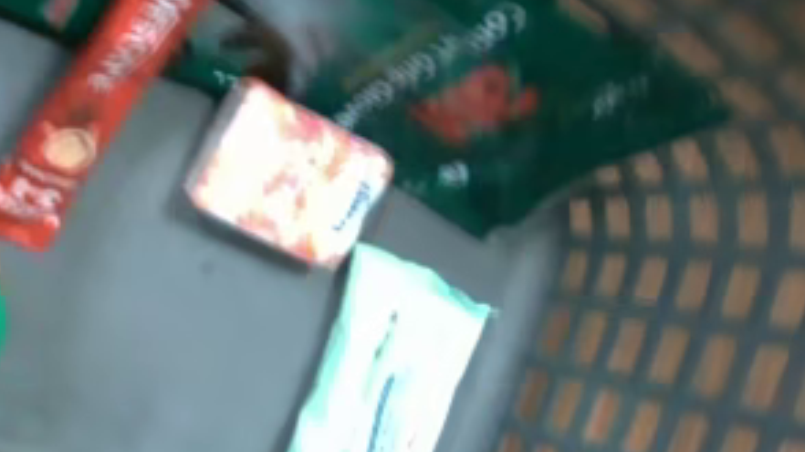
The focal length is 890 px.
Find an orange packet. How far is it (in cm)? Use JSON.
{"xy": [286, 171], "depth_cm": 36.1}
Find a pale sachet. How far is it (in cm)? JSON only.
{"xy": [373, 384], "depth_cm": 40.7}
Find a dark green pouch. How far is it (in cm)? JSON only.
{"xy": [529, 91], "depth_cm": 34.1}
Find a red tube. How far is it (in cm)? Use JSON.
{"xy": [110, 80], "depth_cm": 30.9}
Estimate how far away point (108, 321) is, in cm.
37.3
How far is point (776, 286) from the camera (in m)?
0.360
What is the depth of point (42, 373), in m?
0.363
